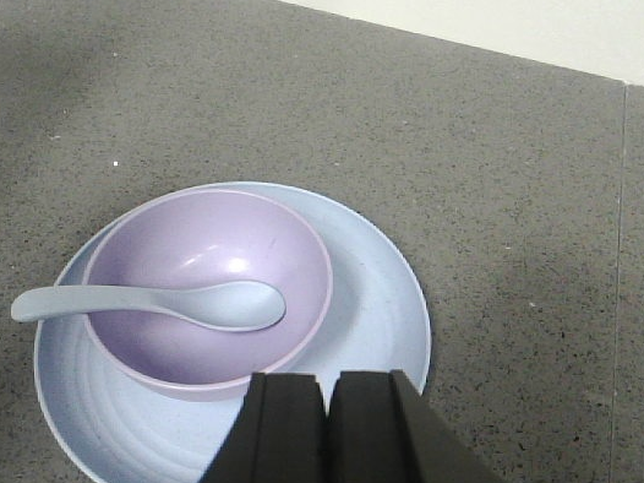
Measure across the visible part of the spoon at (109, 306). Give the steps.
Actual span ≈ 15.0 cm
Edges: (11, 306), (284, 306)
Span in the image = 284 − 11 = 273 px
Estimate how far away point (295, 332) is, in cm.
36.2
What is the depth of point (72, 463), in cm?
32.3
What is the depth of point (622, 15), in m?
0.539
